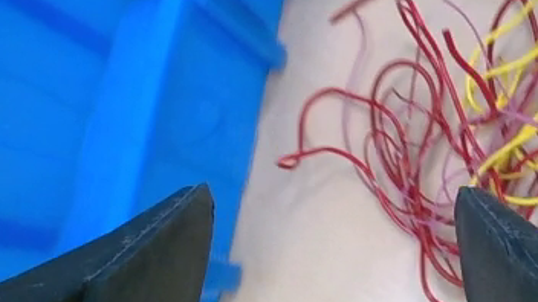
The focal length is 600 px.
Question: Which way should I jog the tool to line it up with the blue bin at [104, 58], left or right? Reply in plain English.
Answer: Relative to the end effector, the blue bin at [104, 58] falls on the left.

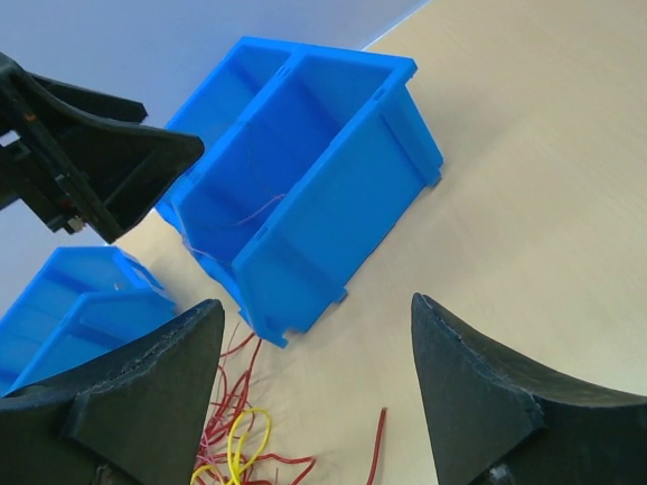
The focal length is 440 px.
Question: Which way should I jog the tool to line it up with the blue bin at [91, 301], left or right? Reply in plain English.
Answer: Relative to the end effector, the blue bin at [91, 301] falls on the left.

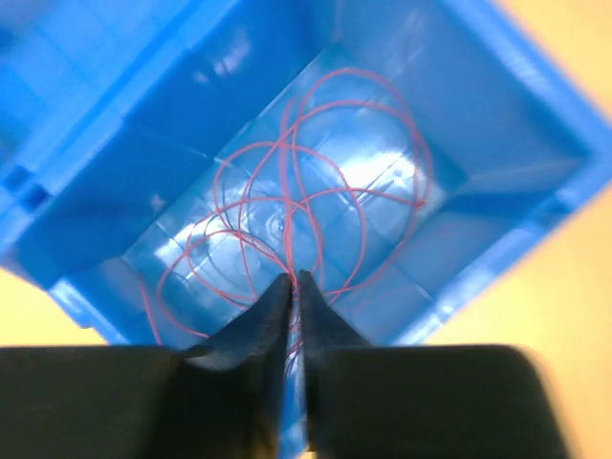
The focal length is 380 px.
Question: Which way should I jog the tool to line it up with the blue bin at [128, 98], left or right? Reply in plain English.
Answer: Relative to the end effector, the blue bin at [128, 98] falls on the left.

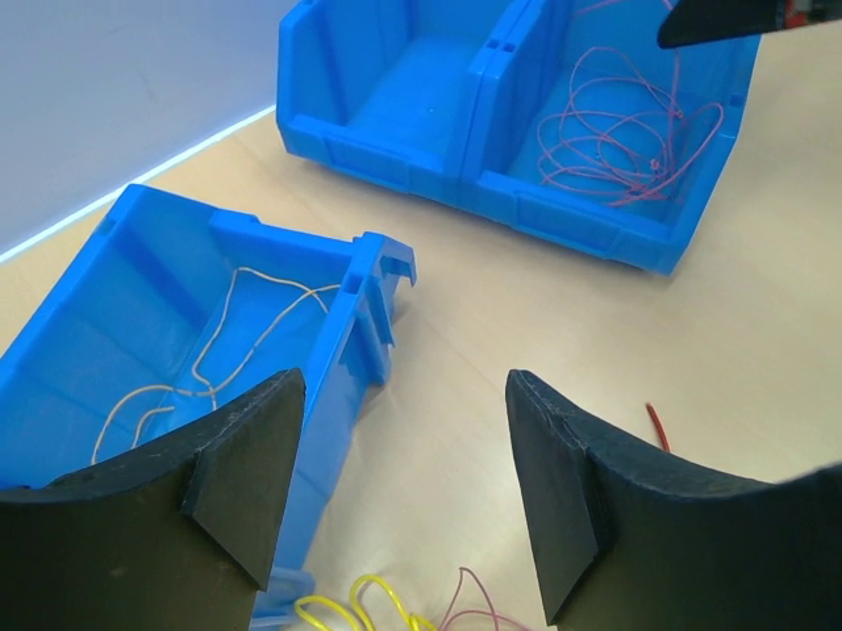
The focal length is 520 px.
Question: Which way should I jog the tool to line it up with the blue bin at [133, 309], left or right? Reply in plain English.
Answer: Relative to the end effector, the blue bin at [133, 309] falls on the left.

